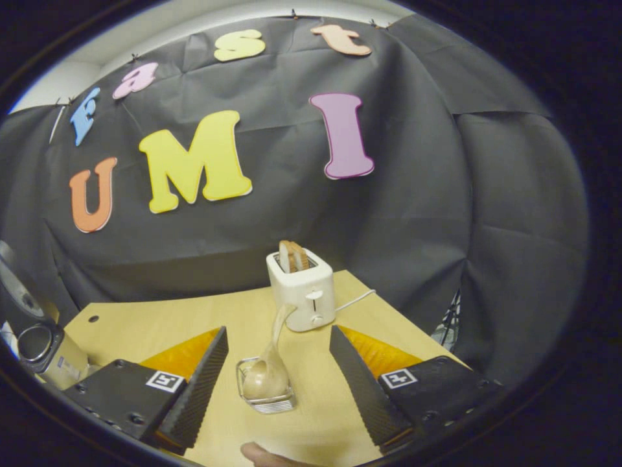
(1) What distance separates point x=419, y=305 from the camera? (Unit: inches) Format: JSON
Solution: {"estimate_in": 27.2}
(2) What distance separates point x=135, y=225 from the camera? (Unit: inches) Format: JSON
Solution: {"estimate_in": 21.3}
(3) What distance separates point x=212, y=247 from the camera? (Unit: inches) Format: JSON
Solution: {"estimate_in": 23.2}
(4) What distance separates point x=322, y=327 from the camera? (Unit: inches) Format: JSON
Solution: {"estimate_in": 17.8}
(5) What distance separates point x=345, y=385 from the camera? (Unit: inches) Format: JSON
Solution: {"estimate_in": 10.6}
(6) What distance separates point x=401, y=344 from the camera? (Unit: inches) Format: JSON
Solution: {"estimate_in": 13.8}
